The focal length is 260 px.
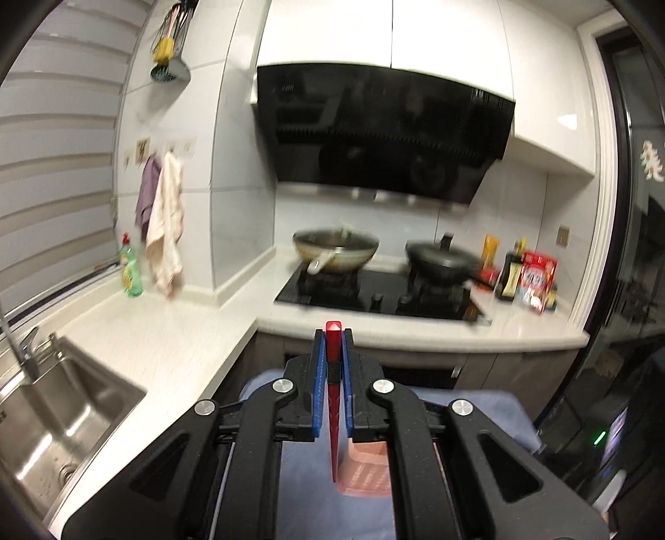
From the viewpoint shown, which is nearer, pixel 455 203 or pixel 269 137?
pixel 269 137

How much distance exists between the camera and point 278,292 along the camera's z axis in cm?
89.3

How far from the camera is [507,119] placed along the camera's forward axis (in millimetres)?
613

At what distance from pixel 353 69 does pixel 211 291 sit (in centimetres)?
82.6

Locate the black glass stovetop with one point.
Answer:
(374,293)

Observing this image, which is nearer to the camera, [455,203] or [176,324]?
[176,324]

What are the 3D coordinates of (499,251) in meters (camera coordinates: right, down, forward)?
(0.886, -0.095, 1.152)

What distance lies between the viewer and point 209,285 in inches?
28.15

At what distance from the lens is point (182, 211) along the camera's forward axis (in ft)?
2.12

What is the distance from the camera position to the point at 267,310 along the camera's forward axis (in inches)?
29.98

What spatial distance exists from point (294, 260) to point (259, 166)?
0.49 metres

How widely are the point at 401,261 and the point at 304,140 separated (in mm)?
714

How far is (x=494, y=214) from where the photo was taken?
109.6 cm

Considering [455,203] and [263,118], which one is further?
[455,203]

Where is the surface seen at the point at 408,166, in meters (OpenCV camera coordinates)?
(0.306, -0.418, 0.947)

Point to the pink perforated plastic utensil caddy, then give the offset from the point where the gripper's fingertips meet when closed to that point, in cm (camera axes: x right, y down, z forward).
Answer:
(366, 474), offset (4.7, 25.4, 14.4)

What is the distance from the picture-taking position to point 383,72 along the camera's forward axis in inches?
24.05

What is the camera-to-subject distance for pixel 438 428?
0.199 ft

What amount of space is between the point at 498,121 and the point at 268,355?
111.4cm
